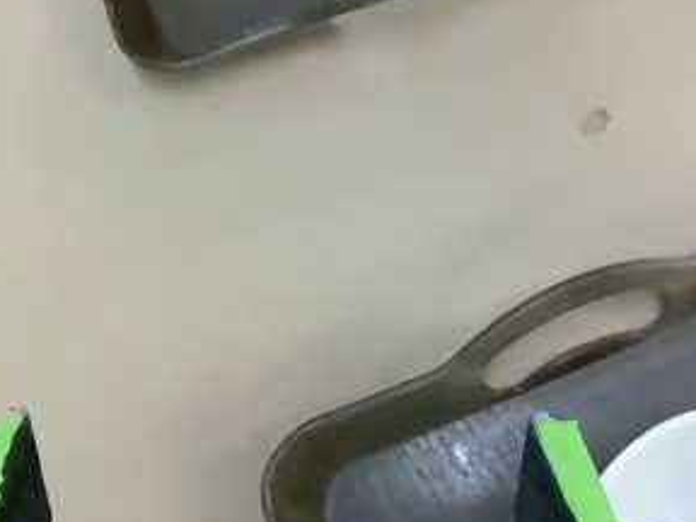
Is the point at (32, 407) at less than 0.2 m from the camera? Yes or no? No.
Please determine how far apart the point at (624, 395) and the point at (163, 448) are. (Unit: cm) 20.1 cm.
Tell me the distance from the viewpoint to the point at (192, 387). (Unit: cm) 38.4 cm.
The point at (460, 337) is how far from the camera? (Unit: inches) 14.9 in.
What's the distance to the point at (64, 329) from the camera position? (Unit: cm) 39.7 cm.
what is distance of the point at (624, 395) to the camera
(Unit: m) 0.359 m.
